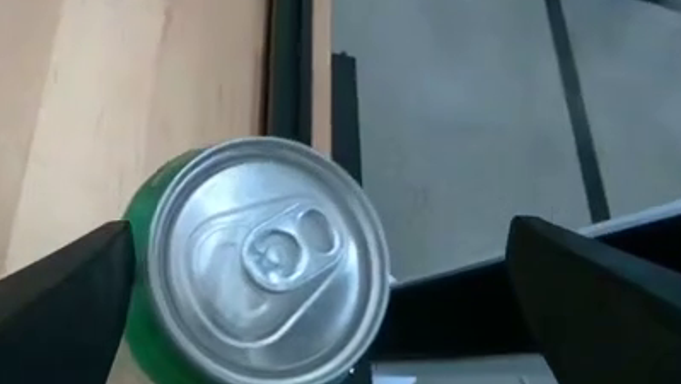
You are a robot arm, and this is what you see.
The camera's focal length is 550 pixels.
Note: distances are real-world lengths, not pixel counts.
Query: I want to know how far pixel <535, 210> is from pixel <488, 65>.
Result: ~0.42 m
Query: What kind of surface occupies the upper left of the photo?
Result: A light wooden surface
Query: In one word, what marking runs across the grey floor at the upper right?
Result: Line
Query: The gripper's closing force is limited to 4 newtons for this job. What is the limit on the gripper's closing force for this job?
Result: The closing force is limited to 4 newtons.
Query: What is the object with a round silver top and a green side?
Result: A drinks can
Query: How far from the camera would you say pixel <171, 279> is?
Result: ~0.11 m
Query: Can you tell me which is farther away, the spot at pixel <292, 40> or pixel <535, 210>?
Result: pixel <535, 210>
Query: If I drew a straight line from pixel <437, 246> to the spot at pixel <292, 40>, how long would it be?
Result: ~1.11 m
